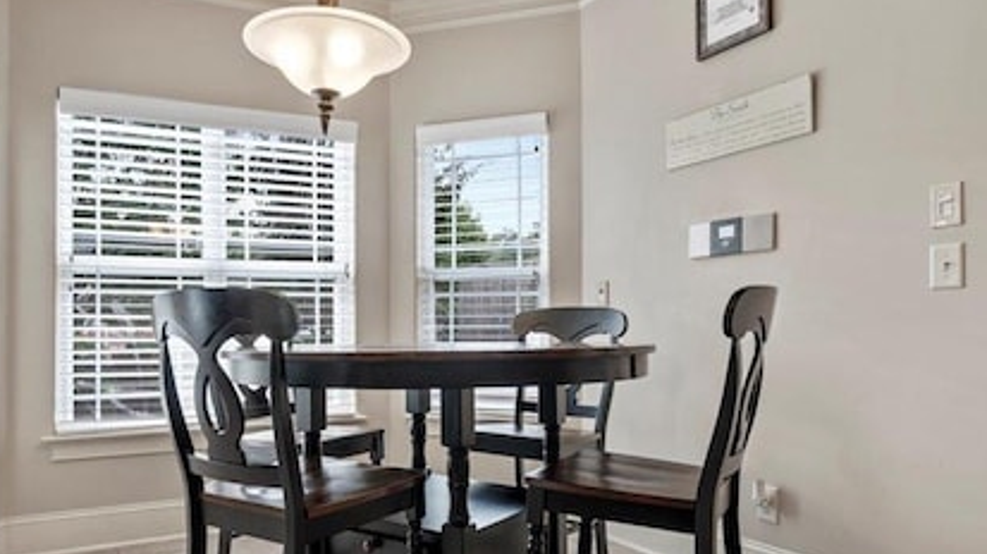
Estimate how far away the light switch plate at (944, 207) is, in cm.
205.3
